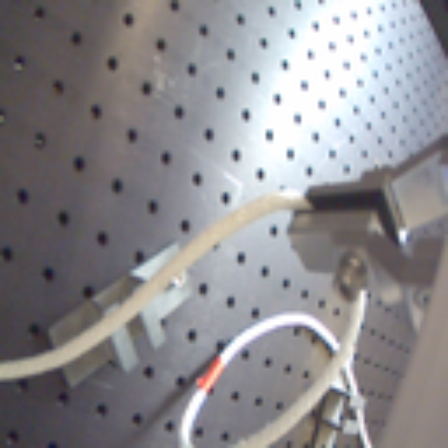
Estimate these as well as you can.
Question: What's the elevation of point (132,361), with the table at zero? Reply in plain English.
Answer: Its height is 2.8 cm.

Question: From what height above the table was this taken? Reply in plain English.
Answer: The camera is at 20.7 cm.

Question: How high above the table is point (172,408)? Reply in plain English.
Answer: It's 0.0 cm up.

